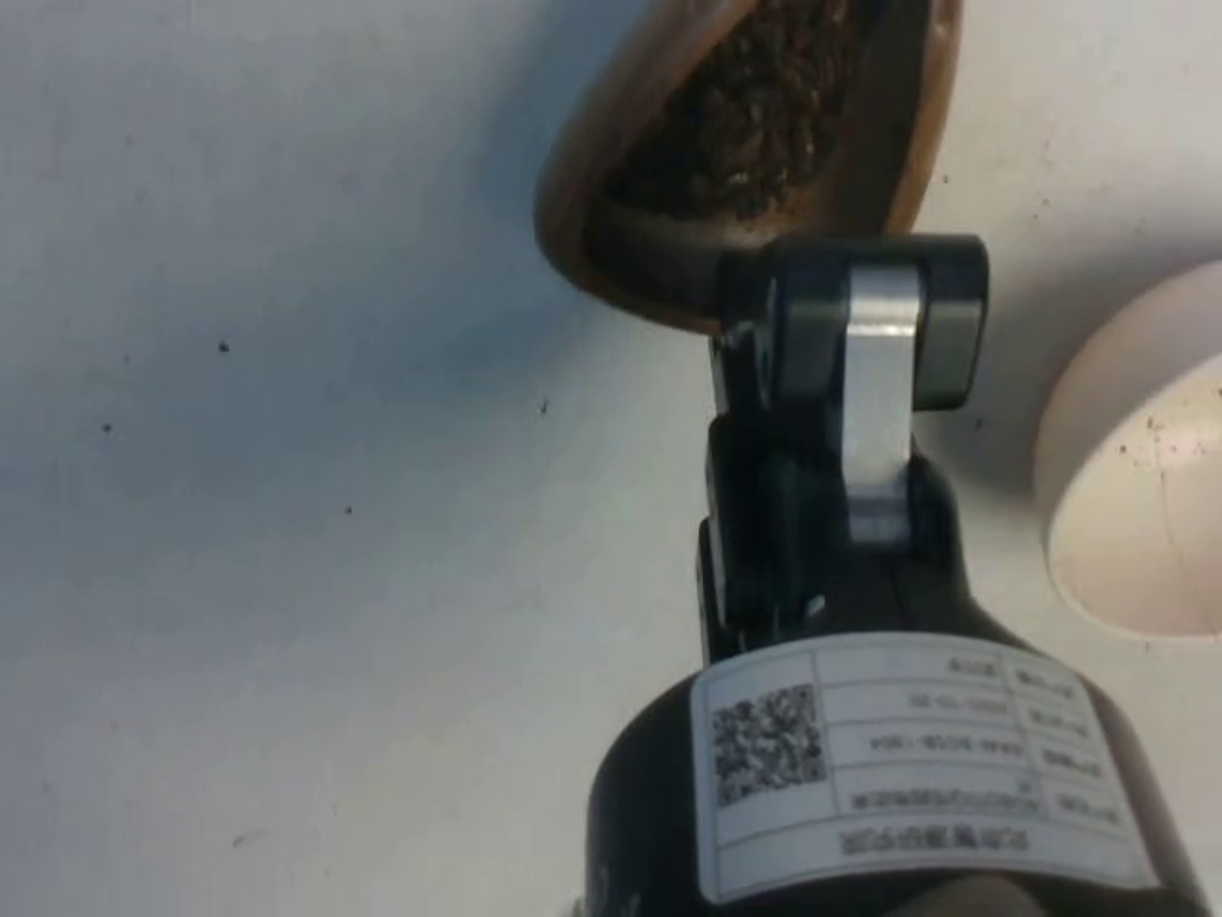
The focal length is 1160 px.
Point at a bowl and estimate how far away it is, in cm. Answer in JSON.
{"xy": [1138, 511], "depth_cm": 35.2}
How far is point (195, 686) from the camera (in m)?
0.398
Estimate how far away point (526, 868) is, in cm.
50.9
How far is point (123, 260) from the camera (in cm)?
28.0
